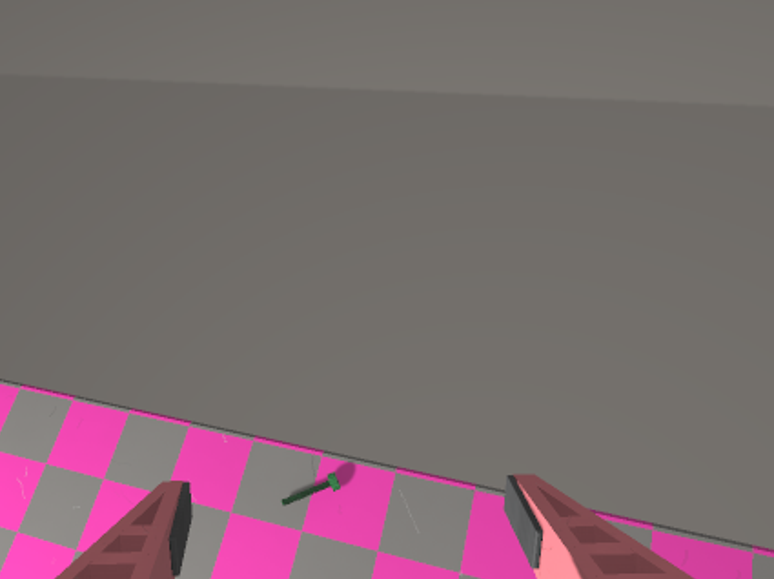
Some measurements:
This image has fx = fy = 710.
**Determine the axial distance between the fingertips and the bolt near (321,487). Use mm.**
Around 199 millimetres.

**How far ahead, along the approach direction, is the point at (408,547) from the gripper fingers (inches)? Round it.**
Around 7 inches.

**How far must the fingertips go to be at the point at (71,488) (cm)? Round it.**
Around 31 centimetres.

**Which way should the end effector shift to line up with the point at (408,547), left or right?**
Right.

